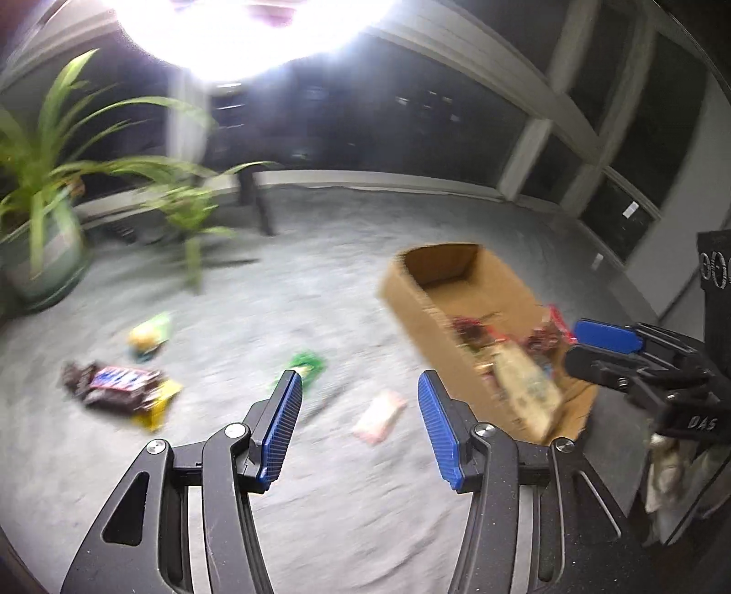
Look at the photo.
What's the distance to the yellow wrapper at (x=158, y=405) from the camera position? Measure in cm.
Roughly 17.2 cm.
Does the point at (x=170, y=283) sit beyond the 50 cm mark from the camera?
no
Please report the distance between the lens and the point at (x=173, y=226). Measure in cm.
The point at (x=173, y=226) sits about 32.1 cm away.
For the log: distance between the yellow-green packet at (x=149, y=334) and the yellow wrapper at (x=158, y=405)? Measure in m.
About 0.069 m.
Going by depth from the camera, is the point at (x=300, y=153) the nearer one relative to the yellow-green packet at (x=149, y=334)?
no
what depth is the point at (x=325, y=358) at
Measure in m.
0.258 m, roughly.
